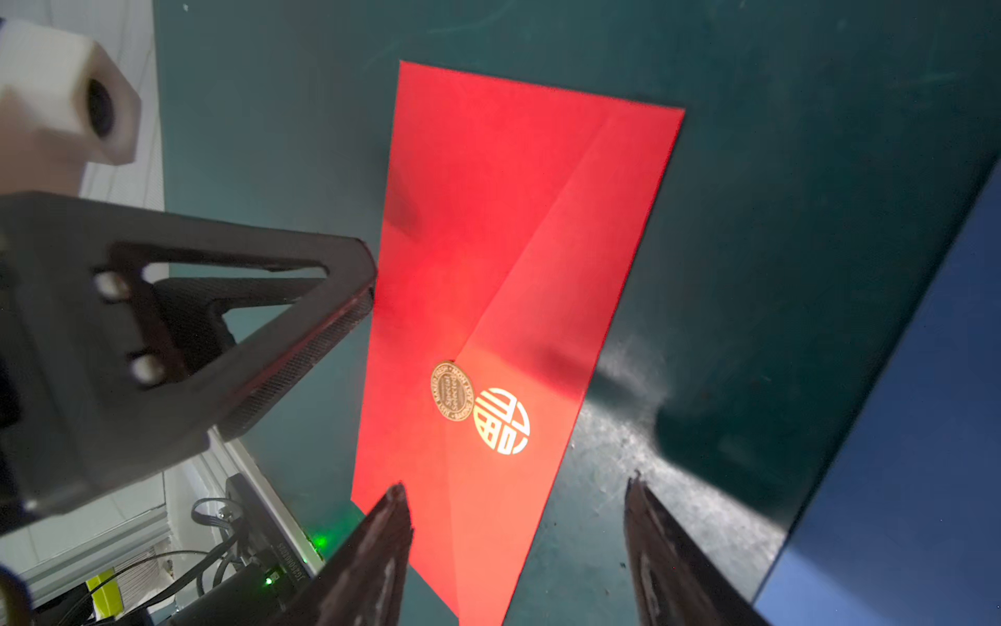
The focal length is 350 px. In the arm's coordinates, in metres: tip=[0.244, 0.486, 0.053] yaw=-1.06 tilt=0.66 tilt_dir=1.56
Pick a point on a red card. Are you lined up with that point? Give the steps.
Red card: pixel (526, 170)
Going straight down, the gripper lands at: (564, 449)
Offset right in the image ≈ -0.016 m
Offset up in the image ≈ 0.089 m
Image right, in the arm's axes = (cos(yaw), sin(yaw)) = (cos(-1.06), sin(-1.06)) = (0.489, -0.872)
Image up, in the arm's axes = (-sin(yaw), cos(yaw)) = (0.872, 0.489)
Move = offset right × image right + offset up × image up = -0.016 × (0.489, -0.872) + 0.089 × (0.872, 0.489) = (0.070, 0.057) m
Target = tip + move = (0.244, 0.486) + (0.070, 0.057) = (0.314, 0.543) m
Length of the move = √(0.070² + 0.057²) = 0.090 m
Lined up (within 0.02 m)? 0.090 ≥ 0.02, so no
